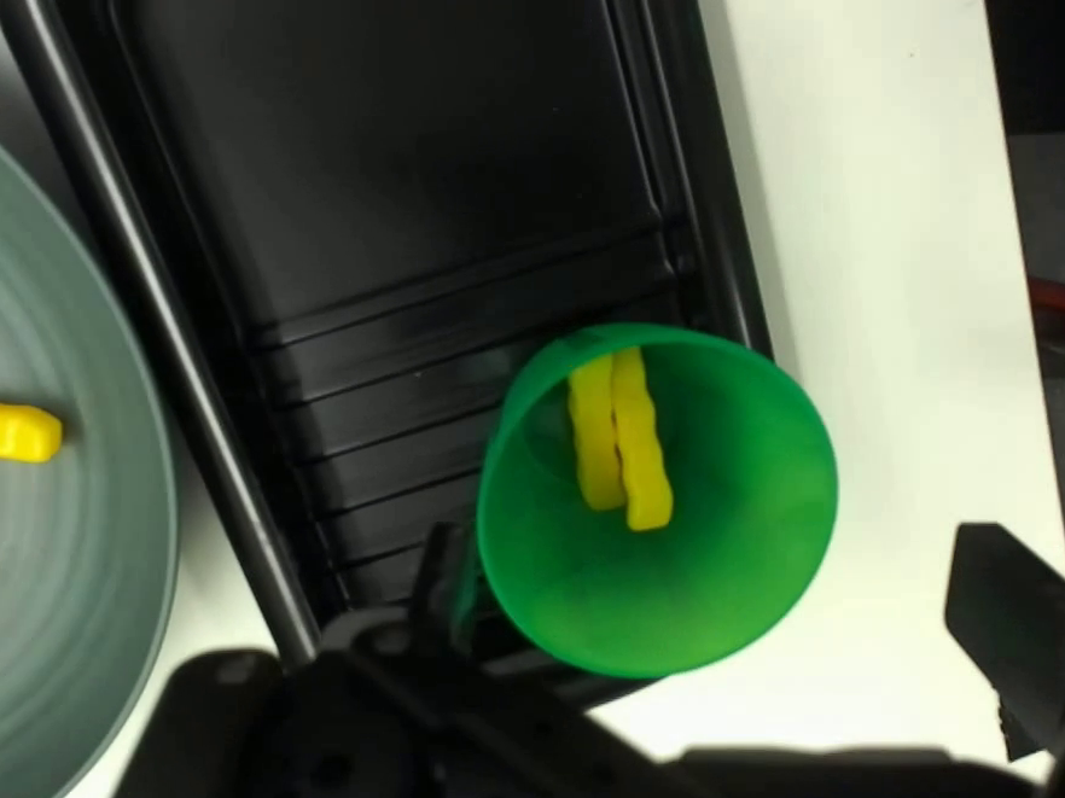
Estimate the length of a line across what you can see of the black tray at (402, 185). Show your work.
Actual size ≈ 15.6 cm
Opposite edges: (142, 334), (713, 82)
Size in pixels = √((713 − 142)² + (334 − 82)²) = 624 px
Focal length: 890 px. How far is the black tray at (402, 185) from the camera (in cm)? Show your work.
Depth = focal length × actual size ÷ size in pixels = 890 × 15.6 ÷ 624 = 22.2 cm
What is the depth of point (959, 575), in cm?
15.3
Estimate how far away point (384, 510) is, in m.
0.268
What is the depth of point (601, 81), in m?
0.238
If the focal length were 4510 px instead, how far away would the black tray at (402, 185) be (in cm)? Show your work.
Depth = focal length × actual size ÷ size in pixels = 4510 × 15.6 ÷ 624 = 112.8 cm
